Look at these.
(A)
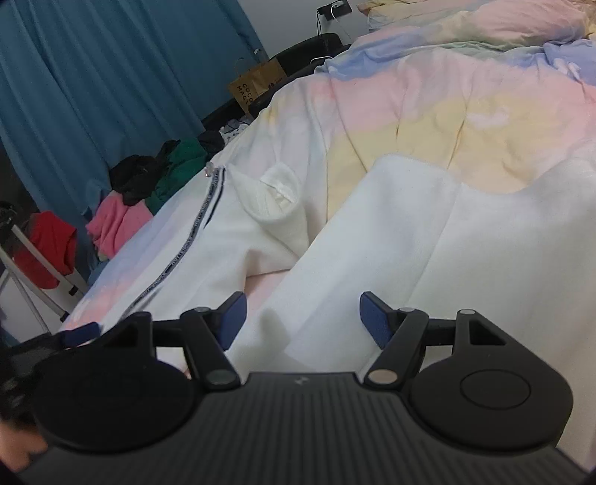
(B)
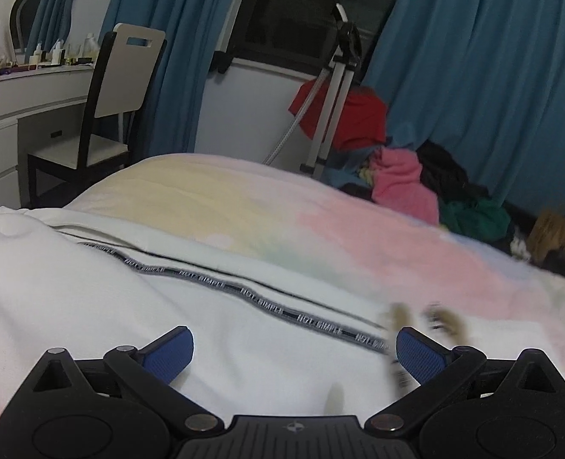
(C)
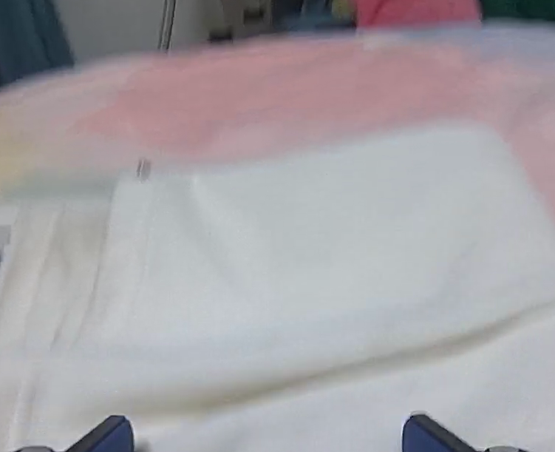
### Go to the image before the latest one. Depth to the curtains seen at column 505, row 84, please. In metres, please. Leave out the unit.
1.239

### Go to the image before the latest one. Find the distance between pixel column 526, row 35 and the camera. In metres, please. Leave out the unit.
1.064

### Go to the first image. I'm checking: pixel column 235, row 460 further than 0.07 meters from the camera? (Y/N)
N

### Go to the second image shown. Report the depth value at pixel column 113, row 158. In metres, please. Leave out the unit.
1.247

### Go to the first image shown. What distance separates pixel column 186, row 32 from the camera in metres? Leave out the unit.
1.075

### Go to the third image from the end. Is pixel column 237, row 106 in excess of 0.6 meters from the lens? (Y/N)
Y

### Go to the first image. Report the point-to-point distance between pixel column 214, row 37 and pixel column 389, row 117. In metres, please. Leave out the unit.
1.386

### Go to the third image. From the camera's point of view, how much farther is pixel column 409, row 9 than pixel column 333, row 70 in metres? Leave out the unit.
0.630

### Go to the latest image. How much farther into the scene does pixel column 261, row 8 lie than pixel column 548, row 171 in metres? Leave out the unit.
0.945

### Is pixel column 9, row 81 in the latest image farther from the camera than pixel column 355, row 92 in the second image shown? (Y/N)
Y

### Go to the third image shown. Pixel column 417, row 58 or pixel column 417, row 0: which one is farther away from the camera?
pixel column 417, row 0

